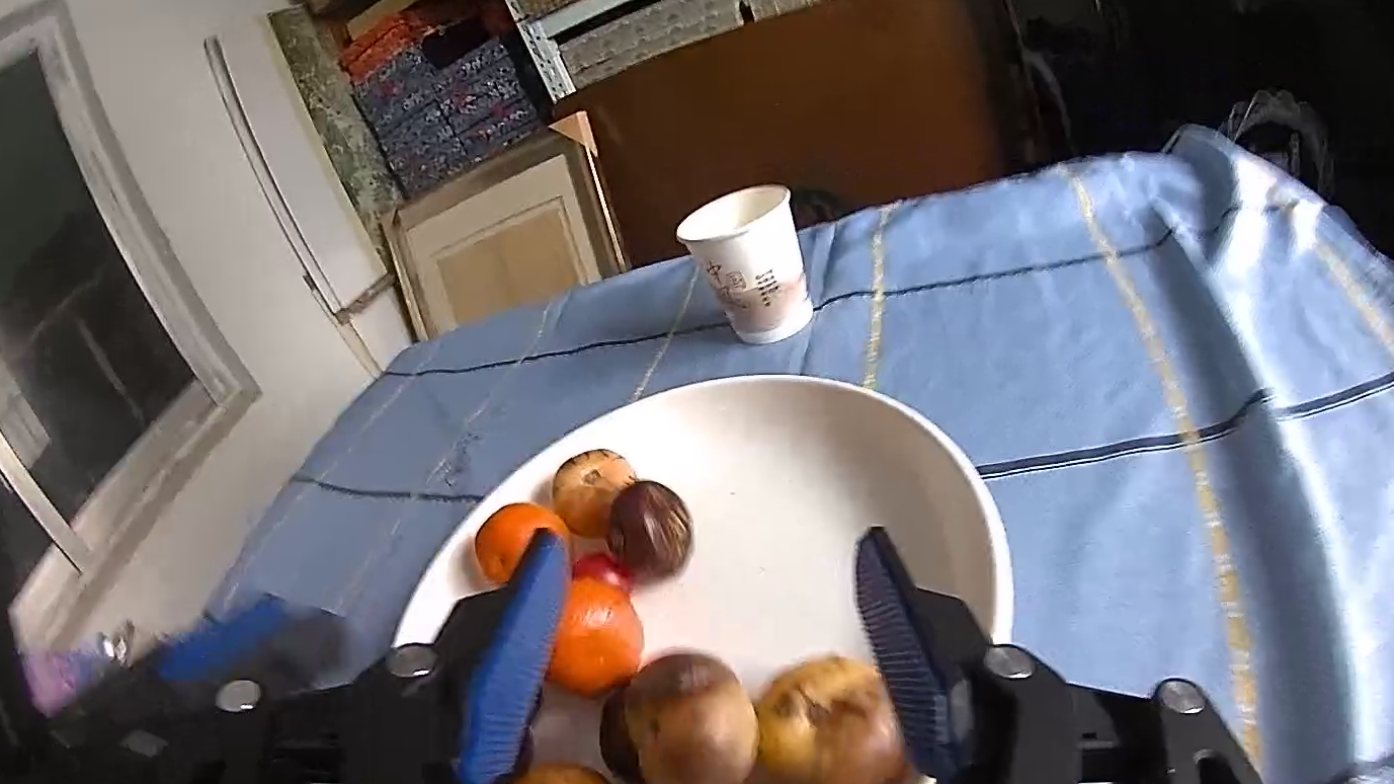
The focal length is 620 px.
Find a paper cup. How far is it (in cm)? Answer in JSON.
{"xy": [740, 238], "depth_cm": 35.3}
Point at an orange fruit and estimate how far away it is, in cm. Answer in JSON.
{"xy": [599, 627], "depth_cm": 20.5}
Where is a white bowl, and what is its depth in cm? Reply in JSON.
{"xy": [786, 471], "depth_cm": 28.5}
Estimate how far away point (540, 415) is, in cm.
43.6
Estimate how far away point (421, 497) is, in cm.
40.5
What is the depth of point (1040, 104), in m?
0.878
